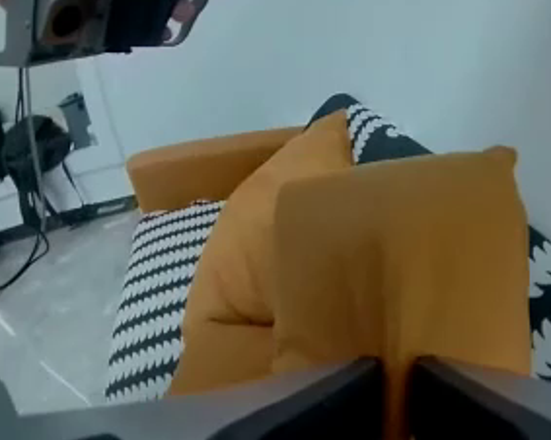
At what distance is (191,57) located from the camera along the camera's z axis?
52.86 inches

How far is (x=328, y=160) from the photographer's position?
59.7 centimetres

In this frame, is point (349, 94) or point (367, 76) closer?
point (367, 76)

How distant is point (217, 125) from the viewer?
1.53 m

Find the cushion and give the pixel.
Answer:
(402, 240)

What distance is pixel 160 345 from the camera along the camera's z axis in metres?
0.56

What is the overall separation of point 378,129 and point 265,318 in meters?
0.42

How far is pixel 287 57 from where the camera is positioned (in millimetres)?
1339

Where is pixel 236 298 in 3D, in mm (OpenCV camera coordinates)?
(-64, 121, 477)

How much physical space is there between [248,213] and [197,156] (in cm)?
40.4

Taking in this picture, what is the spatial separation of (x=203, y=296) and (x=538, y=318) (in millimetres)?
494

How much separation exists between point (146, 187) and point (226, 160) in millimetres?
258

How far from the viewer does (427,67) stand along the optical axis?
1.397 ft

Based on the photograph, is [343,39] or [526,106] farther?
[343,39]

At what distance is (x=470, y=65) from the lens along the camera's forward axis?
32.0 centimetres

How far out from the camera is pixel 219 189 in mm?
973

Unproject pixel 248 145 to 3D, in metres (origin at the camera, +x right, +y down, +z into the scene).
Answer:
(-0.087, -0.224, 0.918)

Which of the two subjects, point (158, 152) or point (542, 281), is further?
point (158, 152)
